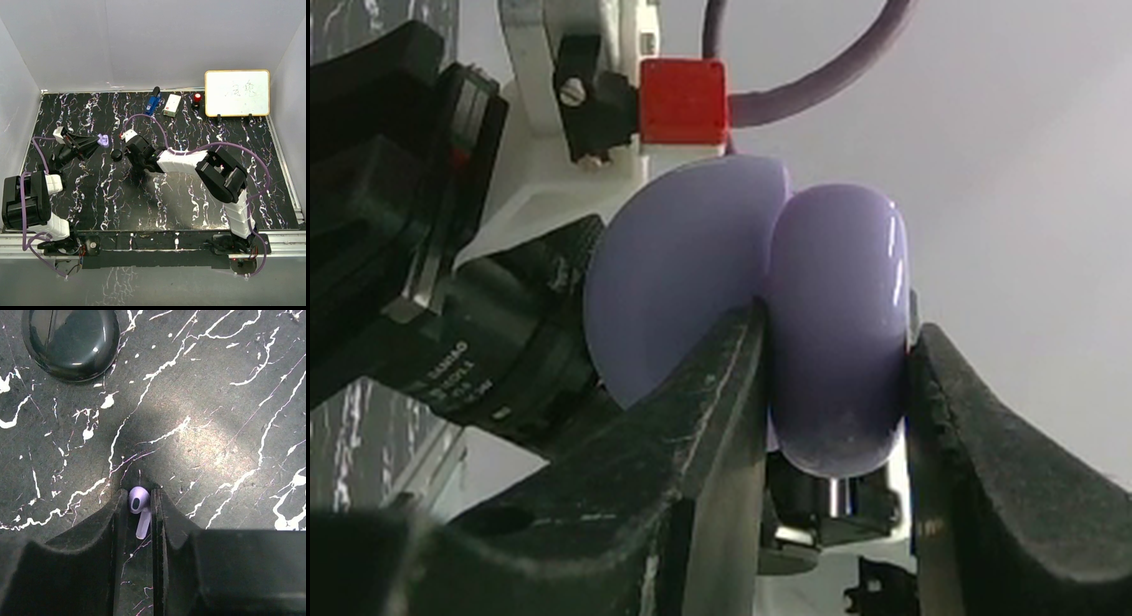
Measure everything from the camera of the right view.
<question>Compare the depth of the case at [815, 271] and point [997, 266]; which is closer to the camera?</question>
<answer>Going with the case at [815, 271].</answer>
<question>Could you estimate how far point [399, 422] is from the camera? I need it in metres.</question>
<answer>Point [399, 422] sits about 0.755 m away.</answer>
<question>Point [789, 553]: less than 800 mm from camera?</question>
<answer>Yes</answer>
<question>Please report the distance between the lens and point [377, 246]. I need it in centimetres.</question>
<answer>22.4 cm, roughly.</answer>
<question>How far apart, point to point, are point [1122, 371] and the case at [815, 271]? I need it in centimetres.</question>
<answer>Approximately 90.2 cm.</answer>
